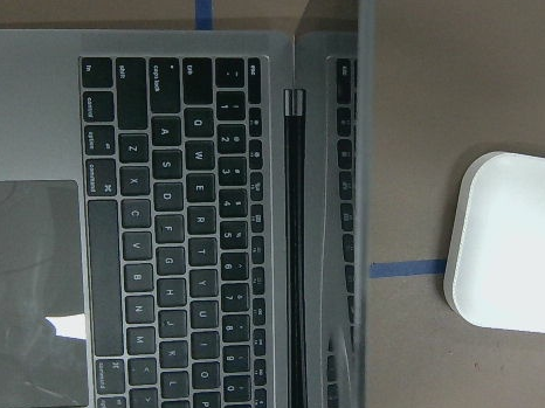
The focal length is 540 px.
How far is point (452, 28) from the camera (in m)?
0.355
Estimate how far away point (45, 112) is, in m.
0.310
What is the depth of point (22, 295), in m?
0.316
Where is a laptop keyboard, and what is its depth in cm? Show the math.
Position in the image: (177, 173)
Edges: (91, 255), (264, 250)
Size in the image = √((264 − 91)² + (255 − 250)²) = 173 px
Physical size ≈ 10.2 cm
Depth = focal length × physical size / size in the image = 540 × 10.2 / 173 = 31.8 cm
